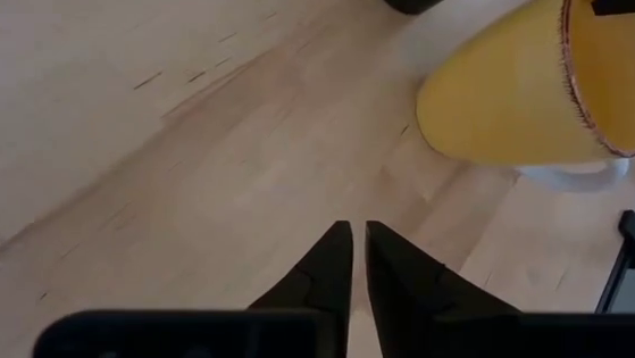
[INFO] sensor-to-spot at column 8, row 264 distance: 14 cm
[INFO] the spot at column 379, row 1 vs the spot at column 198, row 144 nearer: the spot at column 198, row 144
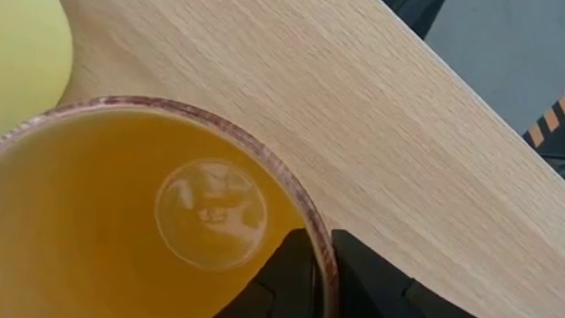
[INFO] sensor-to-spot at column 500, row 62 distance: 129 cm
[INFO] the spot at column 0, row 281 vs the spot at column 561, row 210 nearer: the spot at column 0, row 281
